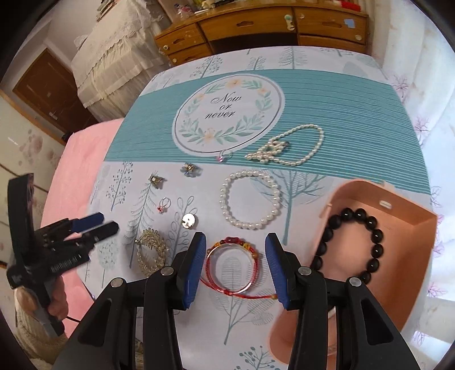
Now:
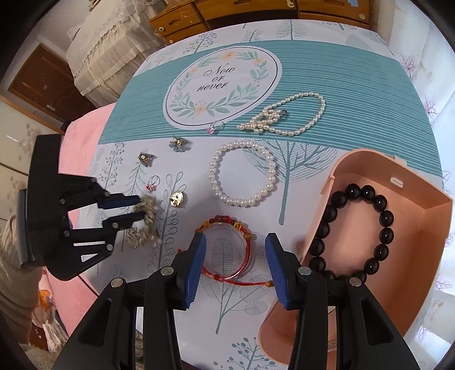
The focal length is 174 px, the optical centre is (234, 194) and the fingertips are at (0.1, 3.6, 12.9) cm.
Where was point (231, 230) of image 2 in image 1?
[240, 250]
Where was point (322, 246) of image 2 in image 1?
[321, 263]
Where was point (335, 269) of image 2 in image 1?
[333, 278]
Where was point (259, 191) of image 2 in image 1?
[265, 216]
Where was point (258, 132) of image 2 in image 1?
[264, 162]
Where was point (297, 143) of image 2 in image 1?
[298, 172]
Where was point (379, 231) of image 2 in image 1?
[370, 247]
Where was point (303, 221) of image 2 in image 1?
[303, 241]
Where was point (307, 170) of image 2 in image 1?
[307, 197]
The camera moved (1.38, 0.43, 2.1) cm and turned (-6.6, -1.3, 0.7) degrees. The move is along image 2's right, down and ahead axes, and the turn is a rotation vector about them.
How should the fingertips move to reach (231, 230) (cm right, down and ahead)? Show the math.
In image 1: (240, 250)
Lens distortion: small
With the camera's turn undone = (240, 250) rotated by (6.6, 1.3, -0.7) degrees = (244, 229)
Shift in x = 244 − 231 = 13 px
Pixels from centre = 244 − 234 = 10 px
Depth = (focal length × move right − pixels from centre × move ahead) / shift = (174 × 1.38 − 10 × 2.1) / 13 = (240.12 − 21) / 13 = 219.12 / 13 = 16.9 cm
Right of the camera = (x − centre x) × depth / focal length = (231 − 234) × 16.9 / 174 = -0.3 cm
Down from the camera = (y − centre y) × depth / focal length = (230 − 194) × 16.9 / 174 = 3.5 cm
From the fingertips = (right, down, depth) − fingertips = (-0.3, 3.5, 16.9) − (0.1, 3.6, 12.9) = (-0.4, -0.1, 4.0) cm
Between the fingers? no
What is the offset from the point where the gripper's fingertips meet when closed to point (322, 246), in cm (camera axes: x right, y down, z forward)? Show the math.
In image 1: (321, 263)
Lens distortion: too large to triangulate
Depth ≈ 12.3 cm
Right of the camera ≈ 7.1 cm
Down from the camera ≈ 4.2 cm
From the fingertips = (right, down, depth) − fingertips = (7.1, 4.2, 12.3) − (0.1, 3.6, 12.9) = (7.0, 0.6, -0.6) cm
Between the fingers? no
